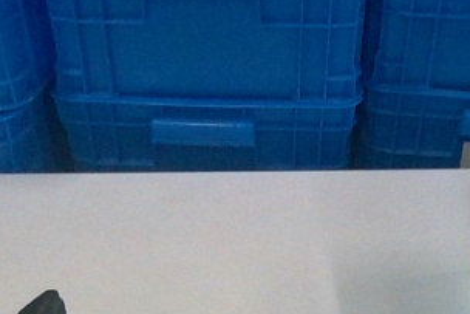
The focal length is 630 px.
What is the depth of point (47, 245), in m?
0.508
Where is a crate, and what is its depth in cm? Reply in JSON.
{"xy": [251, 14], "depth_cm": 57.6}
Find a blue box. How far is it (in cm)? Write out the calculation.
Location: (113, 133)
Edges: (68, 132), (349, 135)
Apparent span = √((349 − 68)² + (135 − 132)²) = 281 px
Actual span ≈ 29.1 cm
Depth = focal length × actual span / apparent span = 630 × 29.1 / 281 = 65.2 cm
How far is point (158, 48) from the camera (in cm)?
59.7
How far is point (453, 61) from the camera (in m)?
0.637
